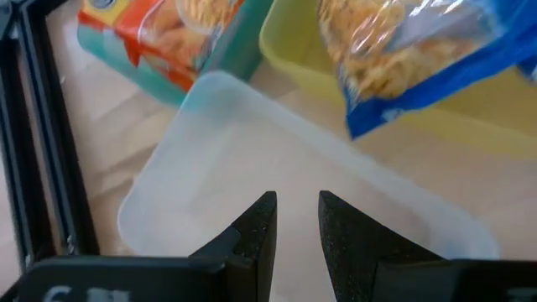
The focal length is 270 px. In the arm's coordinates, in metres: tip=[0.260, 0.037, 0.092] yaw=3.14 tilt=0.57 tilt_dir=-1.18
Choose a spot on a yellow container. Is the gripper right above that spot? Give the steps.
Yellow container: pixel (502, 95)
Going straight down, the gripper lands at: (317, 201)
Gap right in the picture ≈ 0.129 m
Gap up in the picture ≈ 0.071 m
Picture right, in the arm's axes = (cos(yaw), sin(yaw)) = (cos(3.14), sin(3.14)) = (-1.000, 0.002)
Picture up, in the arm's axes = (-sin(yaw), cos(yaw)) = (-0.002, -1.000)
Move = gap right * picture right + gap up * picture up = 0.129 * (-1.000, 0.002) + 0.071 * (-0.002, -1.000) = (-0.129, -0.071) m
Goal = tip + move = (0.260, 0.037) + (-0.129, -0.071) = (0.131, -0.034) m
Distance to move = sqrt((-0.129)^2 + (-0.071)^2) = 0.147 m
Lined up (within 0.02 m)? 0.147 >= 0.02, so no
